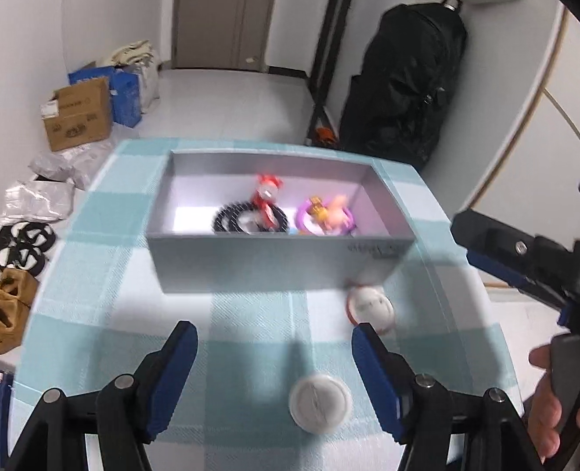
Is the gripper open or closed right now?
The gripper is open, with its two dark jaws spread apart.
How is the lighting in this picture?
Bright and fairly even
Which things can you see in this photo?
Grey open box, small colourful charms, two round white items, checked cloth, black bag, cardboard box
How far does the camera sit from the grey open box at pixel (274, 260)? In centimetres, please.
I'd say 16.7cm.
